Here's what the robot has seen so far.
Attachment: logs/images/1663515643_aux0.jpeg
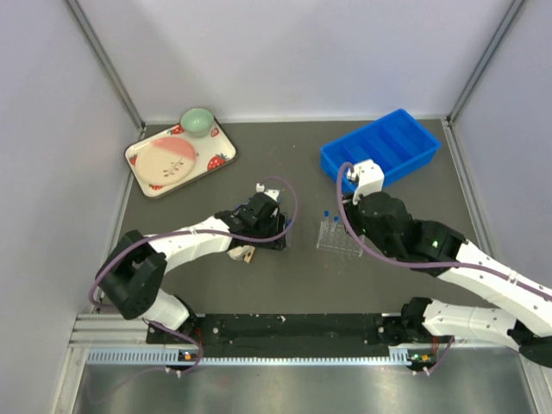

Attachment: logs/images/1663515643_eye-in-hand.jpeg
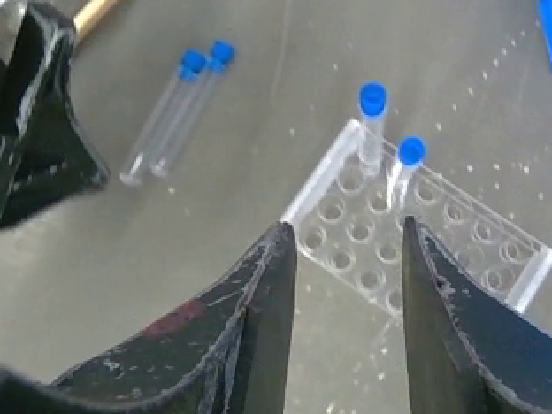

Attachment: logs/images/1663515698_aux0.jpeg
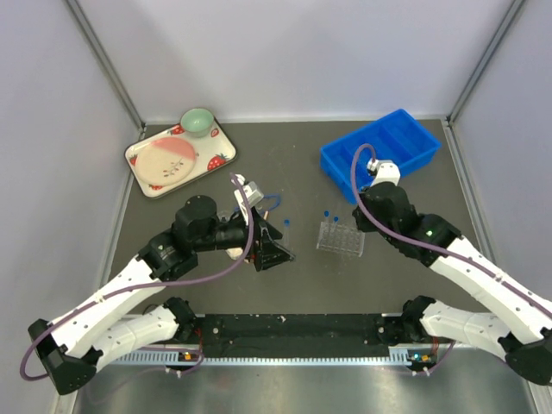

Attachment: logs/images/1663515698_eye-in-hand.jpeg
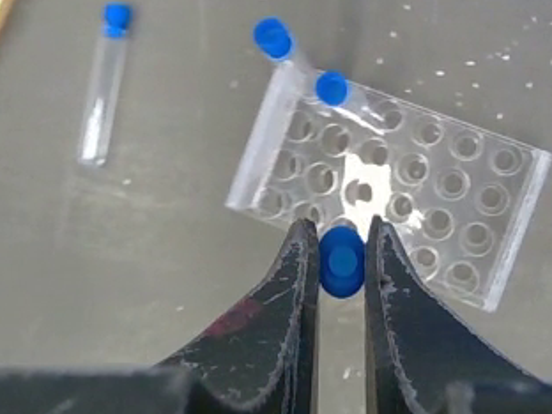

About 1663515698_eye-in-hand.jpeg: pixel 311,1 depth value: 35 cm.
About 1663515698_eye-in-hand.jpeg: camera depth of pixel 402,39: 34 cm.
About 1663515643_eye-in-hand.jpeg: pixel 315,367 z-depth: 39 cm.
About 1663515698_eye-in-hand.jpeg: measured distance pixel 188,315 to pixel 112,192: 8 cm.
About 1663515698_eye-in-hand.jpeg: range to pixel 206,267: 37 cm.
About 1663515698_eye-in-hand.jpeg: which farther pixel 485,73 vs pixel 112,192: Pixel 112,192.
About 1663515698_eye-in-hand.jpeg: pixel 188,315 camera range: 38 cm.
